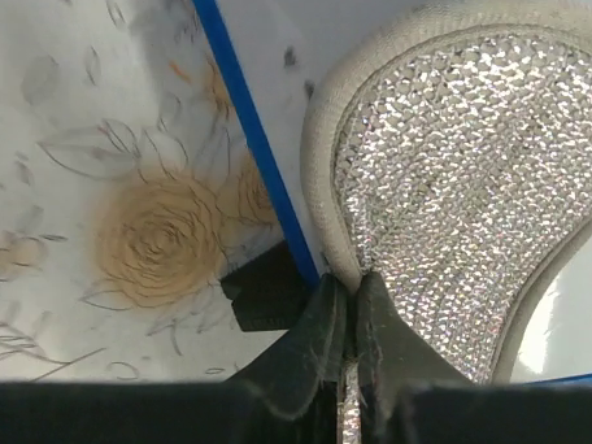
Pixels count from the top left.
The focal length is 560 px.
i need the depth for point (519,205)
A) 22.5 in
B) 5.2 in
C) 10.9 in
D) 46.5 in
B) 5.2 in
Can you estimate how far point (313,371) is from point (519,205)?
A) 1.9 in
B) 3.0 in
B) 3.0 in
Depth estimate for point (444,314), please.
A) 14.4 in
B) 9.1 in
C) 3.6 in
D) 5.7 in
D) 5.7 in
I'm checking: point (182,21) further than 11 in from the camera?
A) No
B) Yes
A) No
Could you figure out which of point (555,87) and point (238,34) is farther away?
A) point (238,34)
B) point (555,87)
A) point (238,34)
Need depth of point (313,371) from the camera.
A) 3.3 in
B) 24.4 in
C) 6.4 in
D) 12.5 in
A) 3.3 in
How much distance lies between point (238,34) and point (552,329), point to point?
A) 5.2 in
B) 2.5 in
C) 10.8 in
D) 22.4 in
A) 5.2 in
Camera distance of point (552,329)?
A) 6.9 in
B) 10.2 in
A) 6.9 in
